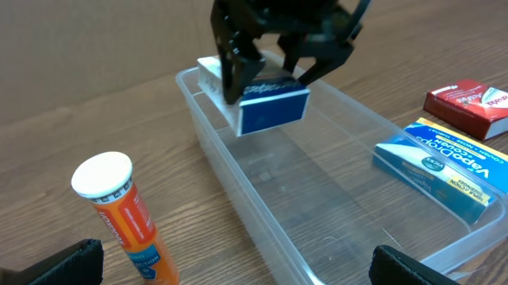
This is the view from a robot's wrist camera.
(1) Which side of the red box at <472, 104> do I nudge, right or left, so it ends up farther from the middle of the image?
(A) left
(B) right
Solution: A
(2) Would lifting the red box at <472, 104> straight up in the picture leave it on the left side of the image?
(A) yes
(B) no
Solution: B
